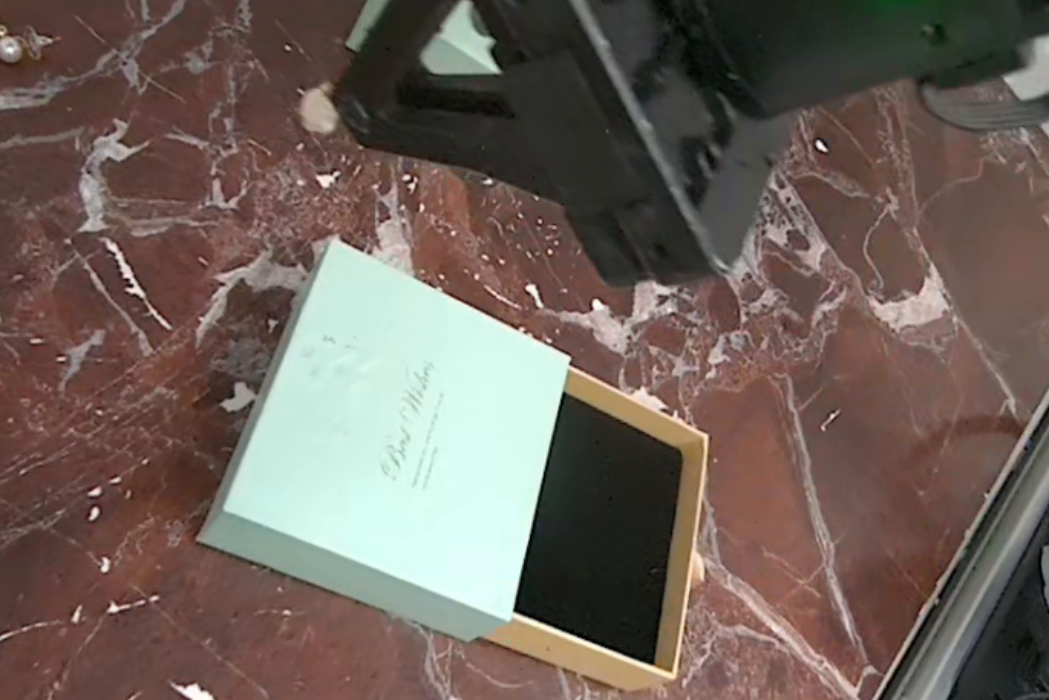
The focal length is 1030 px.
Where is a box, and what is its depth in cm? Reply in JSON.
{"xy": [444, 478], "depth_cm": 32.7}
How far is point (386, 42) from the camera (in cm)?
21.0
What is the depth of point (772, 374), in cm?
47.1
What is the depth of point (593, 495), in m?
0.372
